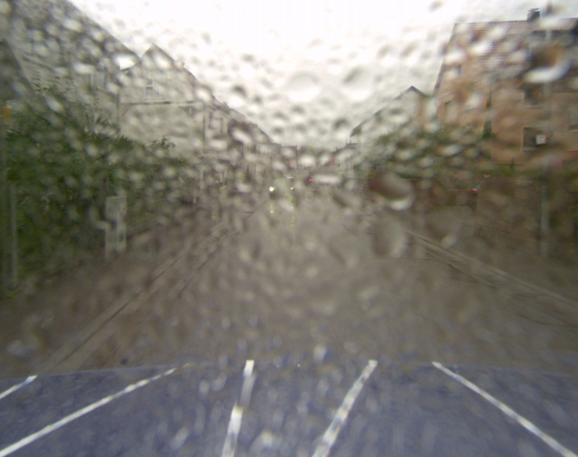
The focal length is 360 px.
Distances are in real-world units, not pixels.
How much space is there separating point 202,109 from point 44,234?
18.9m

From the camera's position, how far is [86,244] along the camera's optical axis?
6.65 meters

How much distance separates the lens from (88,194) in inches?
242

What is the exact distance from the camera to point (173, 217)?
10.8 m

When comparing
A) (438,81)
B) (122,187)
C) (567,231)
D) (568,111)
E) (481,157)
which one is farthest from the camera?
(438,81)

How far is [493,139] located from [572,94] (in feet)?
12.9

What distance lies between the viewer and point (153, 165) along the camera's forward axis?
1085cm

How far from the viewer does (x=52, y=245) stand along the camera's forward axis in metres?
6.38

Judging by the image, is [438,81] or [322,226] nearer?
[322,226]

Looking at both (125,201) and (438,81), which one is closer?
(125,201)

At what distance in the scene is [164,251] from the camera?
782cm

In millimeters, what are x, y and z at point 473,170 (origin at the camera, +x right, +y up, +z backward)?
(8613, 2866, -18207)

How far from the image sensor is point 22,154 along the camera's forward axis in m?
4.99

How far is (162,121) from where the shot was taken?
23.4 m

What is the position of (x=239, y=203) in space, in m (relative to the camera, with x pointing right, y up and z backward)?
(-3.11, 1.54, -21.48)

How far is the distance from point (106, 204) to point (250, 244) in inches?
143

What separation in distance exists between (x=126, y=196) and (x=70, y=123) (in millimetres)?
1850

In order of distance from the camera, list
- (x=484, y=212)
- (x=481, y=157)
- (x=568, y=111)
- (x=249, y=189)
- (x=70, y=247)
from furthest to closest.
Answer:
(x=249, y=189) > (x=481, y=157) > (x=568, y=111) > (x=484, y=212) > (x=70, y=247)

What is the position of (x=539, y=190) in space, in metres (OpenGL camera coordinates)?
(4.85, 0.81, -7.70)

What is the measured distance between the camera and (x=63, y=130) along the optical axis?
6.06 meters

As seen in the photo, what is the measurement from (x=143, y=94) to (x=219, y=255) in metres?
20.3

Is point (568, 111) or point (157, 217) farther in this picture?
point (568, 111)

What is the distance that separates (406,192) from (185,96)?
15888 millimetres
